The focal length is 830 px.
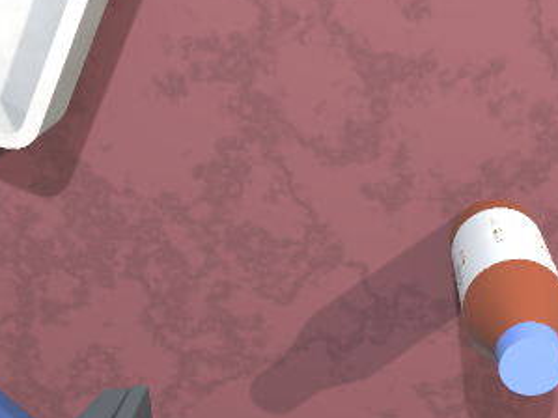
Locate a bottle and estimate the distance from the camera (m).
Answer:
(512,295), 0.369 m

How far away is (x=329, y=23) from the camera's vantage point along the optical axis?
0.441m

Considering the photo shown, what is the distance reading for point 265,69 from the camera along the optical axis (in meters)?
0.454

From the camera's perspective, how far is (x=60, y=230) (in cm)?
50.3

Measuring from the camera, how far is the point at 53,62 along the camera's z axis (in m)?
0.426
